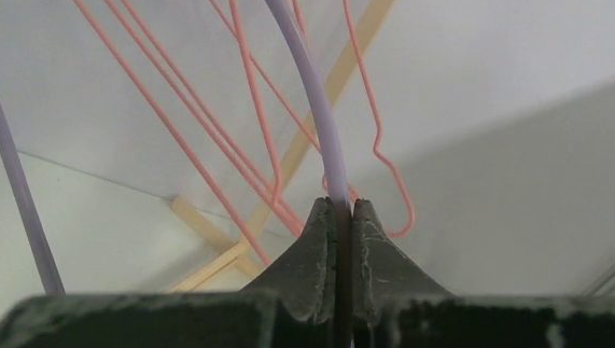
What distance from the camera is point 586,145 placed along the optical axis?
73.5 centimetres

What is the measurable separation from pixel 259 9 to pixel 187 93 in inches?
6.27

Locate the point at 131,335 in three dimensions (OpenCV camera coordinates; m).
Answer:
(-0.012, 0.011, 0.034)

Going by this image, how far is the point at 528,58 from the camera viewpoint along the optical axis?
0.64 meters

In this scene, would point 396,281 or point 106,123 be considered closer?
point 396,281

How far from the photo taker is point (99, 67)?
0.64 metres

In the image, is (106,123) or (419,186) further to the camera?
(419,186)

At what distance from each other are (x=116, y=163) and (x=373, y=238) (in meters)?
0.69

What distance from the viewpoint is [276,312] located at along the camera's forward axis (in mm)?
39

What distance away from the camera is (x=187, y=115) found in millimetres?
682

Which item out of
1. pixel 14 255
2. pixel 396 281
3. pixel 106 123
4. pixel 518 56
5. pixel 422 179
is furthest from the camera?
pixel 422 179

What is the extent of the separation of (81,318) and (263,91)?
2.082 ft

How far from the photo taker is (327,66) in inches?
23.66

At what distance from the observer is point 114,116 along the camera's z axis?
0.68 metres

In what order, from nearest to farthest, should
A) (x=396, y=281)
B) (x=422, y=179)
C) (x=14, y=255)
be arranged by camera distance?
(x=396, y=281) < (x=14, y=255) < (x=422, y=179)

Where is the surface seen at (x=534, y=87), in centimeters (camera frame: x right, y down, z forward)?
(34.4, -13.0, 66.5)

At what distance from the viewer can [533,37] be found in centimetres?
61.7

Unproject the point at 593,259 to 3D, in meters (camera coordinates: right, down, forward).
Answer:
(0.591, 0.176, 0.906)

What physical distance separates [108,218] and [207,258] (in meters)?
0.15

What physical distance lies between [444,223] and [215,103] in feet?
1.49

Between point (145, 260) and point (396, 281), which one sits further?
point (145, 260)

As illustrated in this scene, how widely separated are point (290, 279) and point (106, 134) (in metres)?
0.68

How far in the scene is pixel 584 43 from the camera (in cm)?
62.3
